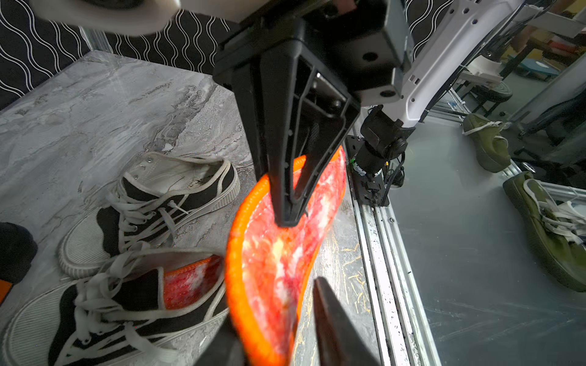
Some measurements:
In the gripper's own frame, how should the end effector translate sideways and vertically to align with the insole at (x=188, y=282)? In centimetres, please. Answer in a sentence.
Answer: Move 12.8 cm to the left and 14.8 cm down.
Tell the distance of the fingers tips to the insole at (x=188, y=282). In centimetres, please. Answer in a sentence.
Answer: I'd put it at 22.6 cm.
